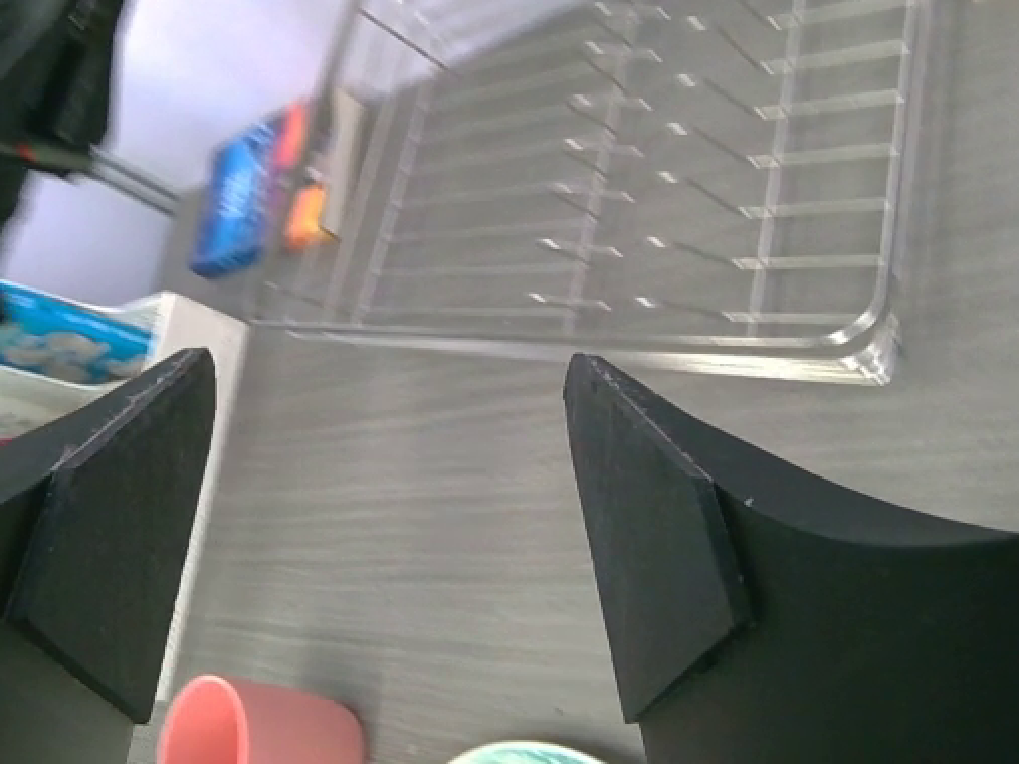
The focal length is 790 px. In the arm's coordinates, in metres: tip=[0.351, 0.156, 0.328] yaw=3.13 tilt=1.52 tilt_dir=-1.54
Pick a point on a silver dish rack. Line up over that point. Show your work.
Silver dish rack: at (642, 85)
Spot straight below the gripper: (886, 635)
Gap right in the image ≈ -0.031 m
Gap up in the image ≈ 0.352 m
Image right, in the arm's axes = (cos(yaw), sin(yaw)) = (cos(3.13), sin(3.13)) = (-1.000, 0.012)
Image up, in the arm's axes = (-sin(yaw), cos(yaw)) = (-0.012, -1.000)
Move = gap right × image right + gap up × image up = -0.031 × (-1.000, 0.012) + 0.352 × (-0.012, -1.000) = (0.027, -0.352) m
New position = tip + move = (0.351, 0.156) + (0.027, -0.352) = (0.378, -0.196) m
Length of the move = √(0.027² + (-0.352)²) = 0.353 m
Already lined up (within 0.02 m)? 0.353 ≥ 0.02, so no
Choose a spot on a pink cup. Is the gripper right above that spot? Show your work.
Pink cup: at (218, 724)
Spot straight below the gripper: (886, 635)
Gap right in the image ≈ -0.352 m
Gap up in the image ≈ -0.013 m
Image right, in the arm's axes = (cos(yaw), sin(yaw)) = (cos(3.13), sin(3.13)) = (-1.000, 0.012)
Image up, in the arm's axes = (-sin(yaw), cos(yaw)) = (-0.012, -1.000)
Move = gap right × image right + gap up × image up = -0.352 × (-1.000, 0.012) + (-0.013) × (-0.012, -1.000) = (0.352, 0.009) m
New position = tip + move = (0.351, 0.156) + (0.352, 0.009) = (0.703, 0.165) m
Length of the move = √(0.352² + 0.009²) = 0.352 m
Lined up (within 0.02 m)? 0.352 ≥ 0.02, so no
